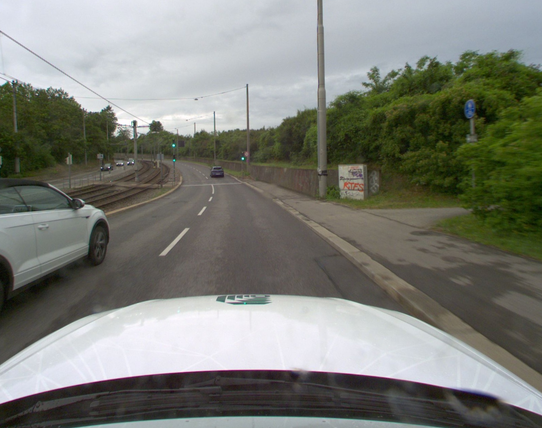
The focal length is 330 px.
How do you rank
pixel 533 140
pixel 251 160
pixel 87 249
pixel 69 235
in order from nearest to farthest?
pixel 69 235 < pixel 87 249 < pixel 533 140 < pixel 251 160

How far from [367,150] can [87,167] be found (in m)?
60.2

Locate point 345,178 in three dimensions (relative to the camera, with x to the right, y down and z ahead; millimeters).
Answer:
(3245, -1624, 14914)

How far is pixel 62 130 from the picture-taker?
48.3 metres

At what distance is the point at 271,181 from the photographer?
1171 inches

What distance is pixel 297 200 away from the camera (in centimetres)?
1493

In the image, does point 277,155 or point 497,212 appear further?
point 277,155

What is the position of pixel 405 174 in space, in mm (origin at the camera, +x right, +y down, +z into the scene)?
(5836, -1773, 15039)

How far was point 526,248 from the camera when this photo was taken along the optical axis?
538 cm

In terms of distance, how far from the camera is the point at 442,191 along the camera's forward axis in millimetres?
13427

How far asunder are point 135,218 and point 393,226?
827cm

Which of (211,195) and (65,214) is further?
(211,195)

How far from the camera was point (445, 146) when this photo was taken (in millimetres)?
12329

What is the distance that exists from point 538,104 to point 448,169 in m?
7.14

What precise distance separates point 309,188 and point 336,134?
316 centimetres

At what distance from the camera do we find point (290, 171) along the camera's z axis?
22.8 metres

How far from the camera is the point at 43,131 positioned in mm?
40181

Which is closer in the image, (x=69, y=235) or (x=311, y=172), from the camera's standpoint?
(x=69, y=235)

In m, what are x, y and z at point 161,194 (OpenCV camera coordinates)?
(-7.70, -1.35, 22.32)

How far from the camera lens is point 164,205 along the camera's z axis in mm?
15511

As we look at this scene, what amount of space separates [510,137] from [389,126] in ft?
26.6

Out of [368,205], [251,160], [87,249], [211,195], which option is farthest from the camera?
[251,160]

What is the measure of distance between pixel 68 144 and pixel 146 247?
176 feet
